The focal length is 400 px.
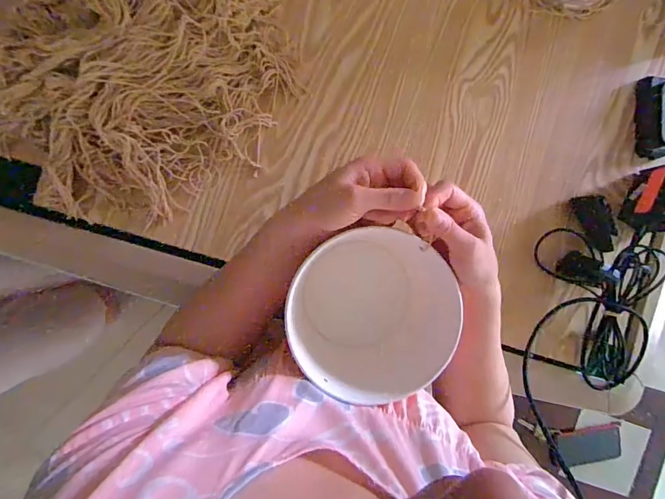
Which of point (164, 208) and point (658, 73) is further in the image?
point (658, 73)

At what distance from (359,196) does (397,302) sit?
0.202 meters

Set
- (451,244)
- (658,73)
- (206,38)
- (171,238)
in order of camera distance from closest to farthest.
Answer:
1. (451,244)
2. (206,38)
3. (171,238)
4. (658,73)

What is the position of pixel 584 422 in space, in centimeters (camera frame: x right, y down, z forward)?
(59.2, 40.6, 91.5)

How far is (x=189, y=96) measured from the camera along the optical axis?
0.447 metres

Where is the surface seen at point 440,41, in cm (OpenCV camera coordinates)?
(14.0, -26.8, 51.4)

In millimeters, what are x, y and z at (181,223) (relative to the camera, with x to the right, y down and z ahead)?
(-176, -31, 483)

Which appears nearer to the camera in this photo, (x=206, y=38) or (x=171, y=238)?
(x=206, y=38)

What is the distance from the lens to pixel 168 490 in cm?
23.2

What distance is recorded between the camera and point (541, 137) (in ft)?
1.738

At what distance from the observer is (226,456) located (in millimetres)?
266

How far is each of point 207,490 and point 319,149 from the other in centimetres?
37.7

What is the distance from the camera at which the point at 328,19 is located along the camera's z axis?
1.637ft

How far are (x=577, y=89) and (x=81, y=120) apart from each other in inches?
23.70

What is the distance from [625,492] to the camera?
2.939 feet

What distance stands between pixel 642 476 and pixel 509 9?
41.89 inches

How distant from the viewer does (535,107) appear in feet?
1.731

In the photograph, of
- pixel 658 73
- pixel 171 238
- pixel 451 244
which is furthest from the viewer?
pixel 658 73

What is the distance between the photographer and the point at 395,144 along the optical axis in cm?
50.9

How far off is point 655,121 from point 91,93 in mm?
688

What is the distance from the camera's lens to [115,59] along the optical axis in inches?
16.40

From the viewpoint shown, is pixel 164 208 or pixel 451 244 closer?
pixel 451 244

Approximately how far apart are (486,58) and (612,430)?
0.907 meters
